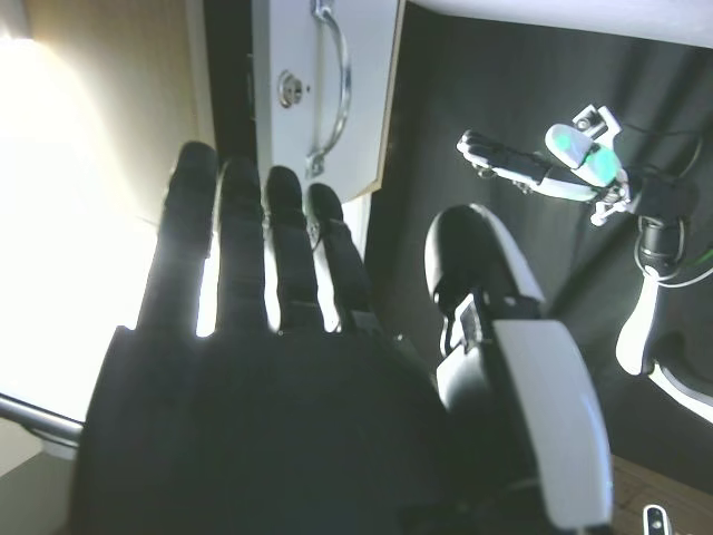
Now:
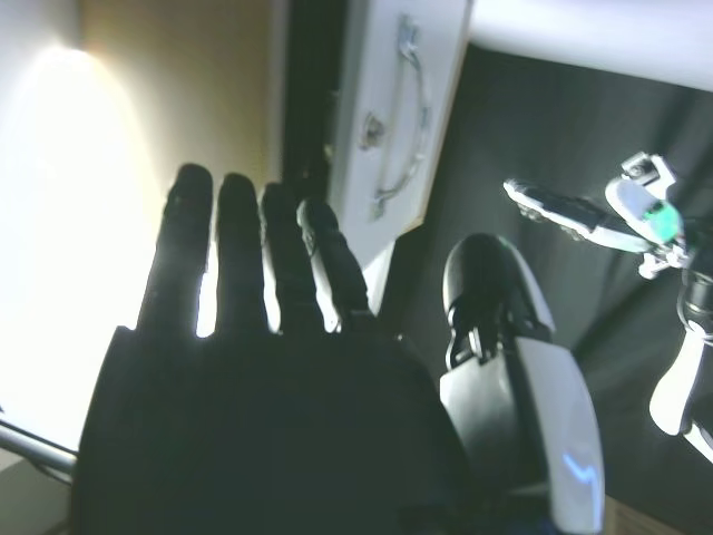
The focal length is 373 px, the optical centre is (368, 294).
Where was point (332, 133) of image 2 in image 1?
[253, 92]
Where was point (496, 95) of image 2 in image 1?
[459, 61]
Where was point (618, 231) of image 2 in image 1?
[565, 180]
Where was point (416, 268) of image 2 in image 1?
[396, 240]
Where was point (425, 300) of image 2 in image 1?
[407, 271]
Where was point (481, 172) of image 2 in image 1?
[451, 139]
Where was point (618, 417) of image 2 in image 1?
[599, 369]
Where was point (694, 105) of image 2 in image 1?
[650, 57]
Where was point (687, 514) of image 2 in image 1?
[669, 456]
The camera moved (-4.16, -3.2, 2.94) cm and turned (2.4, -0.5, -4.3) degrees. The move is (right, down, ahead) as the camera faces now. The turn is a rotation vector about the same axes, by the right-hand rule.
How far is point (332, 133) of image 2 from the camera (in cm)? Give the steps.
Same point in image 1: (253, 92)
Lens distortion: small
With the camera's turn undone = (253, 92) rotated by (-2.4, 0.5, 4.3) degrees = (274, 105)
Disparity in x = 274 - 332 = -58 px
Pixels from centre = 274 - 368 = -94 px
Depth = (focal length * move right - pixels from centre * move ahead) / disparity = (373 * (-4.16) - (-94) * 2.94) / (-58) = (-1551.68 - (-276.36)) / (-58) = -1275.32 / (-58) = 22.0 cm
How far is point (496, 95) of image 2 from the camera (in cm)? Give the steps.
Same point in image 1: (459, 61)
Lens distortion: small
With the camera's turn undone = (459, 61) rotated by (-2.4, 0.5, 4.3) degrees = (476, 89)
Disparity in x = 476 - 496 = -20 px
Pixels from centre = 476 - 368 = 108 px
Depth = (focal length * move right - pixels from centre * move ahead) / disparity = (373 * (-4.16) - 108 * 2.94) / (-20) = (-1551.68 - 317.52) / (-20) = -1869.2 / (-20) = 93.5 cm
